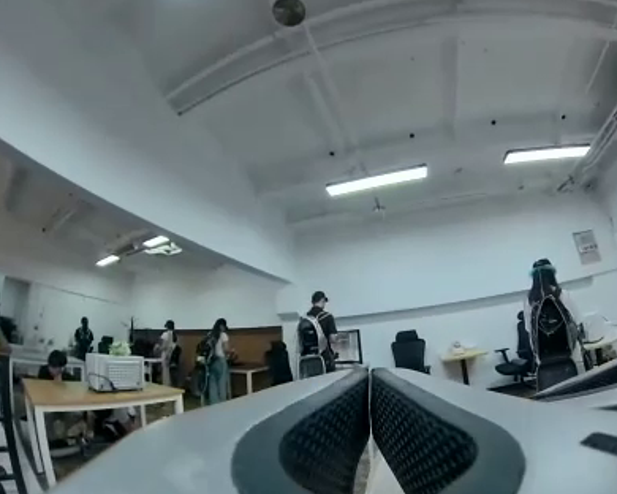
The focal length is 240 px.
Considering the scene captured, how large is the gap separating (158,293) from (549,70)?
24.966ft

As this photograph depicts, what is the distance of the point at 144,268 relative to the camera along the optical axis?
5.753m

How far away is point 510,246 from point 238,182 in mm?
3834

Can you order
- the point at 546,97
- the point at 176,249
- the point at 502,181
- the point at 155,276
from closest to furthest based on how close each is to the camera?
the point at 546,97, the point at 502,181, the point at 176,249, the point at 155,276

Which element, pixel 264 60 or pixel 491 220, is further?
pixel 491 220

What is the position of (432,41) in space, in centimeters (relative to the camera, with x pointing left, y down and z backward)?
(-94.2, -176.2, -147.1)

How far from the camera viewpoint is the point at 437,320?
9.569ft

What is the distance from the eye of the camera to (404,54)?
5.370 ft

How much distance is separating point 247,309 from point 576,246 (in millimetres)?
5497

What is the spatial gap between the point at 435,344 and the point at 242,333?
125.21 inches

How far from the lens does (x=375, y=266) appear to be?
3.467 m

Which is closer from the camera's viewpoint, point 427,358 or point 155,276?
point 427,358

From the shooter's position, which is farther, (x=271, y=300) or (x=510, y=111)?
(x=271, y=300)

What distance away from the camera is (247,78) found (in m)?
1.851

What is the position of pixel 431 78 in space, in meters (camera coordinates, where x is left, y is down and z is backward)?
(-1.078, -1.631, -1.793)

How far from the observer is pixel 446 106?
203.7cm

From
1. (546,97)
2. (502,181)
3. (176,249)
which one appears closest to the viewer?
(546,97)

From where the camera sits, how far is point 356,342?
2.815 meters

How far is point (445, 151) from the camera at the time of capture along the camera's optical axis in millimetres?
2344

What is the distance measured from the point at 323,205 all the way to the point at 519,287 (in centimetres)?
316.7

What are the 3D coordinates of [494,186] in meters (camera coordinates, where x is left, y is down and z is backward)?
(-2.628, -0.922, -2.727)

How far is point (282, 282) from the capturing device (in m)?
3.851

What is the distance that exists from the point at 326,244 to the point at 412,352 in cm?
211.2
